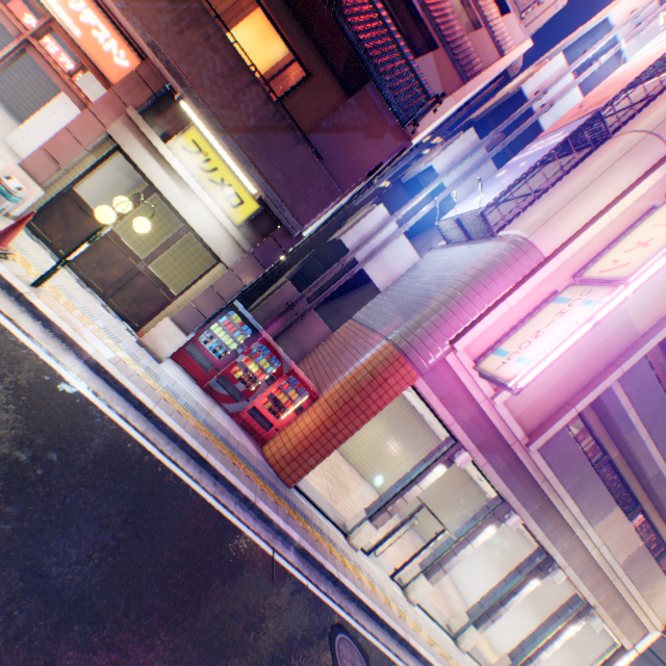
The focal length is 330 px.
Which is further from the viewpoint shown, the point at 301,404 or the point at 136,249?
the point at 136,249

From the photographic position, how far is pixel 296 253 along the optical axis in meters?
14.1

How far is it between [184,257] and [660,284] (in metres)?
14.1

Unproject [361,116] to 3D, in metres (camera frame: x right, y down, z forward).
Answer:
(0.58, -4.37, 6.71)

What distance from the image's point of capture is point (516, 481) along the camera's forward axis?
1003cm

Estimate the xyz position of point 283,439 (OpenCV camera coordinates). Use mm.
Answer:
(-1309, 2825, 8820)

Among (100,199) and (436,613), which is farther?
(436,613)

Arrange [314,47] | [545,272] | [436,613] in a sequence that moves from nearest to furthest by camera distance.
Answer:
[314,47] → [545,272] → [436,613]

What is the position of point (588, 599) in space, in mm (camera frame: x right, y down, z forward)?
(8817, 9212, 11492)

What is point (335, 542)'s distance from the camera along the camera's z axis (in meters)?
8.65

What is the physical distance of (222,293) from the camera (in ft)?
24.9

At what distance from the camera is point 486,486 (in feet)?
48.3

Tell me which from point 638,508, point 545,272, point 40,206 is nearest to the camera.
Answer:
point 40,206

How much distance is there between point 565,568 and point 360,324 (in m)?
10.6

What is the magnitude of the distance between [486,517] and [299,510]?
6.20m

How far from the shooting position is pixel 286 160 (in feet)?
21.3

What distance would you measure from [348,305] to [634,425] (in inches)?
425

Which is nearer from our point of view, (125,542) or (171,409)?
(125,542)

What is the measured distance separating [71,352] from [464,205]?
38.2 ft

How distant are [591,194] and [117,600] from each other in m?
12.5

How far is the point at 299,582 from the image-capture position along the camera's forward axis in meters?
6.47

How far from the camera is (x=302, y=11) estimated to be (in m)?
6.95

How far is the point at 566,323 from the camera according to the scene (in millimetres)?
7617
